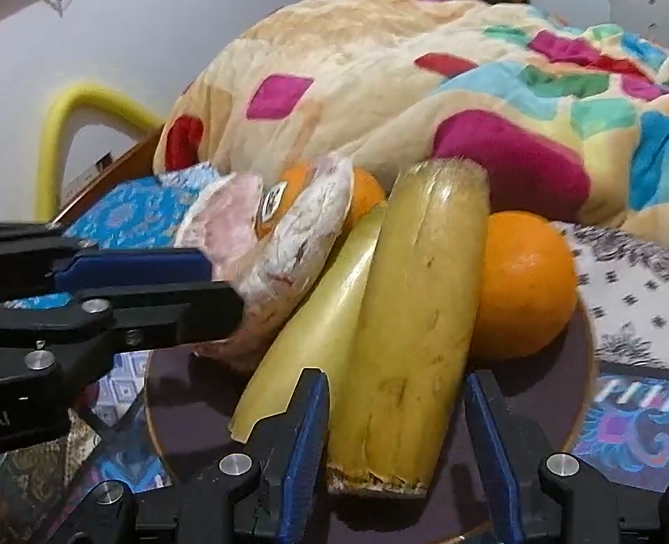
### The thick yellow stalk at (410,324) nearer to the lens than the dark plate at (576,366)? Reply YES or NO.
YES

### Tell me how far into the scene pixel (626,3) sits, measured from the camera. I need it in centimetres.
approximately 102.8cm

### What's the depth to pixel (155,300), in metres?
approximately 0.116m

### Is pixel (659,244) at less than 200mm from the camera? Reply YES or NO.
NO

